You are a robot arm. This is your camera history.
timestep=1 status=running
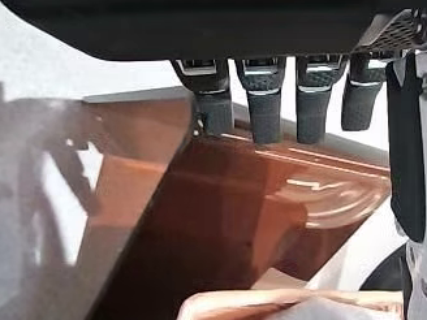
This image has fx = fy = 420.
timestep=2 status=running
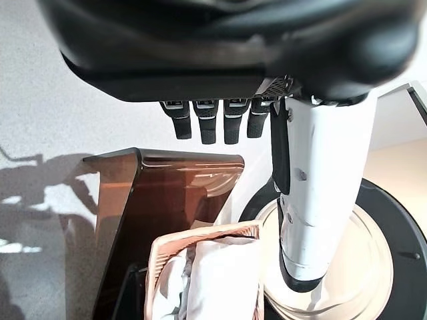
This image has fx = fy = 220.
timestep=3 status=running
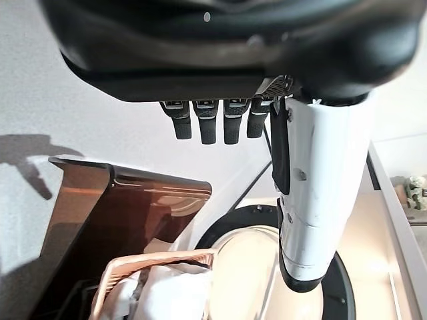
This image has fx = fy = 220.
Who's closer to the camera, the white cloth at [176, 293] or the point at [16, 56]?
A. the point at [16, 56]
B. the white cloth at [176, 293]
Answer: B
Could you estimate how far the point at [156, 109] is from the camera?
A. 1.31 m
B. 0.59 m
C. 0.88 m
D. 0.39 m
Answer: C
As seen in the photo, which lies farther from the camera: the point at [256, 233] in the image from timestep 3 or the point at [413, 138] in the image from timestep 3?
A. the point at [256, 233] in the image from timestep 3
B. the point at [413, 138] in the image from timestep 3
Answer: B
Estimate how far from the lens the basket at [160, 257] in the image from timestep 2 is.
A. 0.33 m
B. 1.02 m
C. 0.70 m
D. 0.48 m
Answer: A
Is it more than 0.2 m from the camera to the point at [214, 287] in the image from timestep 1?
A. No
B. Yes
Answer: B
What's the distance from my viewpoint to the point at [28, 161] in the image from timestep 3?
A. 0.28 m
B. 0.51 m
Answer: B
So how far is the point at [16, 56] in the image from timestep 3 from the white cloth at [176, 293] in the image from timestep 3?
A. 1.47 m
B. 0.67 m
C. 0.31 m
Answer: B
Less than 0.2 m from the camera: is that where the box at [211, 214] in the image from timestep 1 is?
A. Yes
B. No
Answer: B
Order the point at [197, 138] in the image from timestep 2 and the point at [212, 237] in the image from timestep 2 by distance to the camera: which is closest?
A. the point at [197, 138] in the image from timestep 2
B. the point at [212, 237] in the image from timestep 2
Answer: B
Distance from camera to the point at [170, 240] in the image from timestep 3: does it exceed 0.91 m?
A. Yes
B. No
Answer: B
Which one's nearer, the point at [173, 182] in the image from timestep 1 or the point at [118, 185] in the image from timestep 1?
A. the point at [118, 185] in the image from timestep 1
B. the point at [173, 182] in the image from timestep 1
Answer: B
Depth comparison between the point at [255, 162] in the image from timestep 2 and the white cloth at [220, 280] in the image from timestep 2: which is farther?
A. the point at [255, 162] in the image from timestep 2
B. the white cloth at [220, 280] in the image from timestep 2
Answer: A
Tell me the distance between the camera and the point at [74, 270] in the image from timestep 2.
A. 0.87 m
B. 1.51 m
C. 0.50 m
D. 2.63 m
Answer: C
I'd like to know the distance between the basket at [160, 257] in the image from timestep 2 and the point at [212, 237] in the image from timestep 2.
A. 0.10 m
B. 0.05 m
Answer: A
